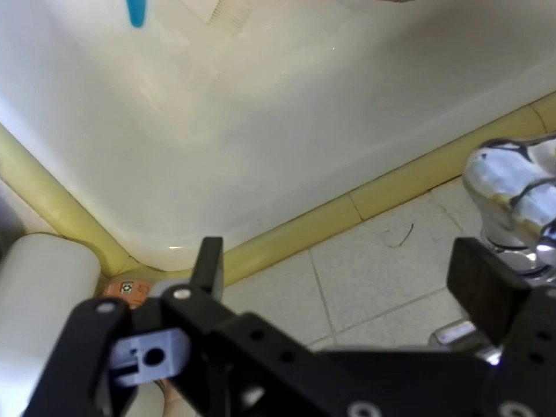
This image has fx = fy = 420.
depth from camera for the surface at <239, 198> 15.3 inches.
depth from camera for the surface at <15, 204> 12.1 inches.
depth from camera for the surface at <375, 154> 14.0 inches.
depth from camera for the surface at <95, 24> 15.6 inches.
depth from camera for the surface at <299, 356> 3.3 inches.
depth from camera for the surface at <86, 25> 15.5 inches.
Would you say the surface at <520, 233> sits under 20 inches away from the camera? Yes.
